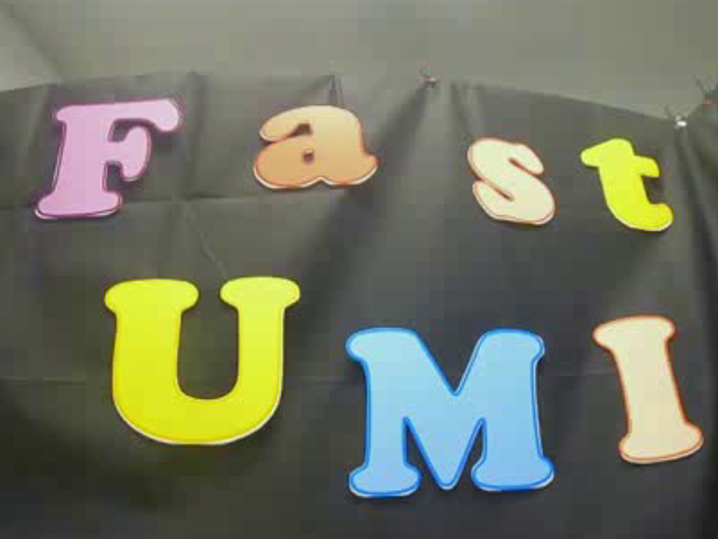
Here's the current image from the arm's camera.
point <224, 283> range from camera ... 87.9 cm
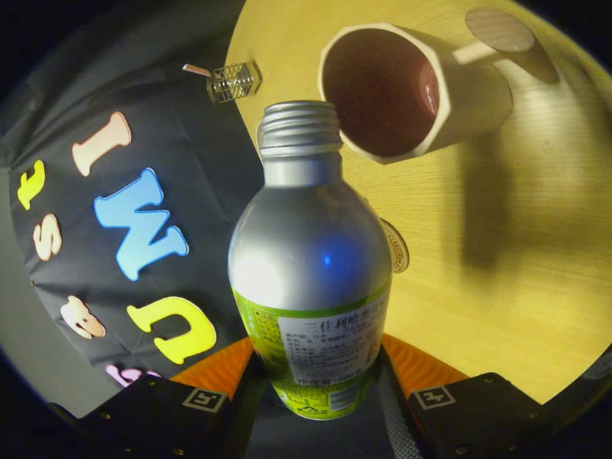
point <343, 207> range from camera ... 7.8 cm
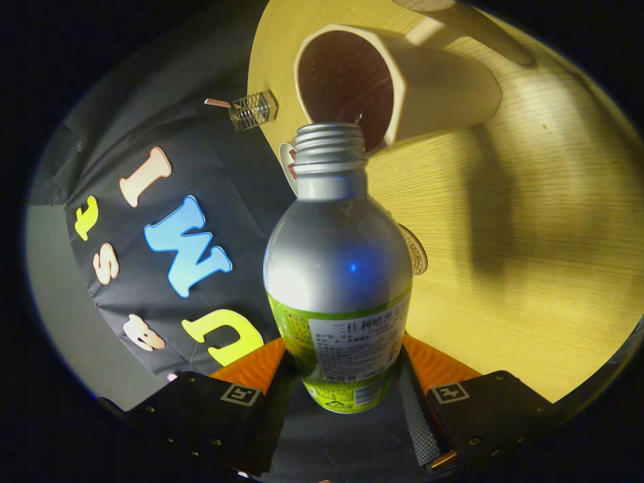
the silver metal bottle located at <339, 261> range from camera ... 7.0 cm
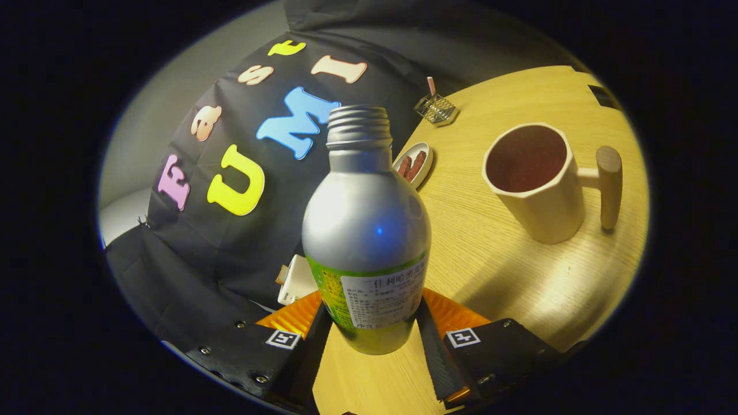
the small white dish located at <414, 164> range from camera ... 50.8 cm
